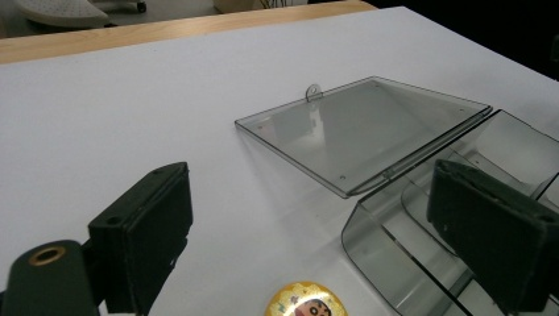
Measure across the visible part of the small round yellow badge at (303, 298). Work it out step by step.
Actual span ≈ 3.4 cm
Edges: (273, 298), (336, 298)
Apparent span = 336 − 273 = 63 px
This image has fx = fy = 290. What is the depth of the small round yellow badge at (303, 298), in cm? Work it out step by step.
Distance from the camera = focal length × actual span ÷ apparent span = 290 × 3.4 ÷ 63 = 15.7 cm
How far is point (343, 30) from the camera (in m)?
0.41
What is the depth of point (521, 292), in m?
0.07
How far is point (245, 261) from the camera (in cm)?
16.4
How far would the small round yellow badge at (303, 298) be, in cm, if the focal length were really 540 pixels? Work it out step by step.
Distance from the camera = focal length × actual span ÷ apparent span = 540 × 3.4 ÷ 63 = 29.1 cm
